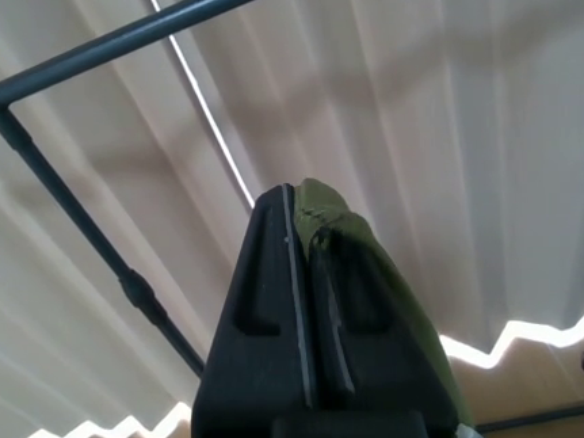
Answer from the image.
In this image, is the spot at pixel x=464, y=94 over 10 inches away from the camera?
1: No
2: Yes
2: Yes

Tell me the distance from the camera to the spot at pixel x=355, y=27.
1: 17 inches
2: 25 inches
2: 25 inches

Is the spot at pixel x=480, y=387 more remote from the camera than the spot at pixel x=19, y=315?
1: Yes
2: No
1: Yes

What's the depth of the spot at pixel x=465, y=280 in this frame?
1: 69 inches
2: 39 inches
2: 39 inches

